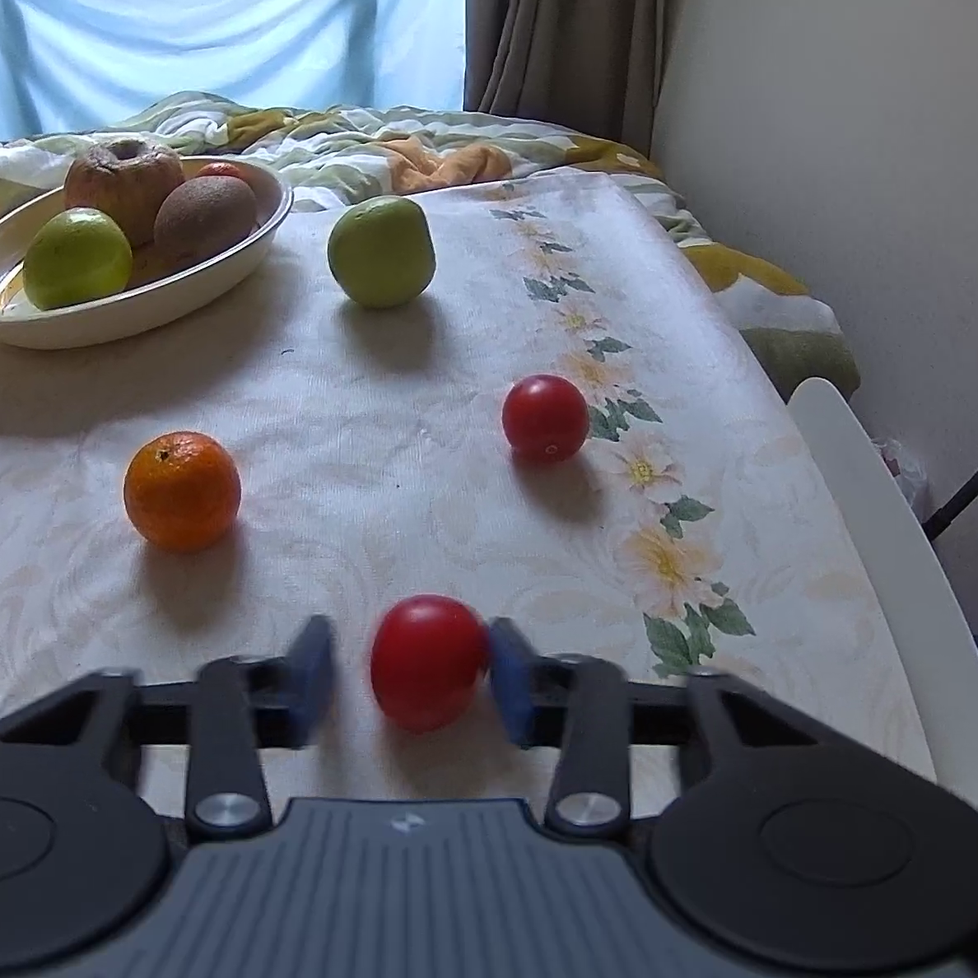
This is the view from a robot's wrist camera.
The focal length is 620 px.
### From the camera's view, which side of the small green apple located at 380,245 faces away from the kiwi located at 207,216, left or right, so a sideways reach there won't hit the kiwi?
right

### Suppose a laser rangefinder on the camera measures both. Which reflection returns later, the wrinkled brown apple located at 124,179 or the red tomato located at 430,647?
the wrinkled brown apple

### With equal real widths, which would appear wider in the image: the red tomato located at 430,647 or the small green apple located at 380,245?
the red tomato

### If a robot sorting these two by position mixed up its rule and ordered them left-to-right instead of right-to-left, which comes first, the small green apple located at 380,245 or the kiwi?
the kiwi

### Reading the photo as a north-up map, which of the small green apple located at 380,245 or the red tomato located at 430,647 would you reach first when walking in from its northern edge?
the small green apple

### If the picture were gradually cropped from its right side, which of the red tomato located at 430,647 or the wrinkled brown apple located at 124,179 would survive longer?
the wrinkled brown apple

